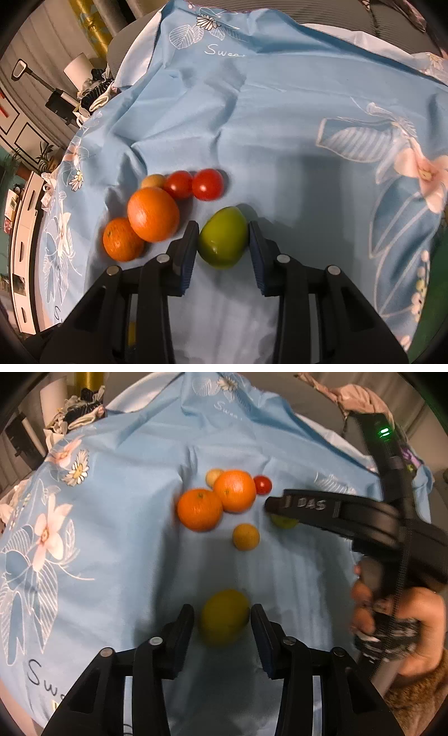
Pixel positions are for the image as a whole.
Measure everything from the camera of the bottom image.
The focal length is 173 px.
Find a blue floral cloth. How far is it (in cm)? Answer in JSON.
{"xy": [112, 539], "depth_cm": 14.0}
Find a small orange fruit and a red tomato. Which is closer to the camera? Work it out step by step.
Small orange fruit: pixel (245, 537), depth ≈ 15.2 cm
Red tomato: pixel (263, 484), depth ≈ 19.1 cm
Depths: 15.2 < 19.1
Closer: small orange fruit
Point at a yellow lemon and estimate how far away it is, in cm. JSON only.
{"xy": [225, 617], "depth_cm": 10.7}
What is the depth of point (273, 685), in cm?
11.9
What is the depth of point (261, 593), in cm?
15.3
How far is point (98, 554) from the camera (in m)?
0.132
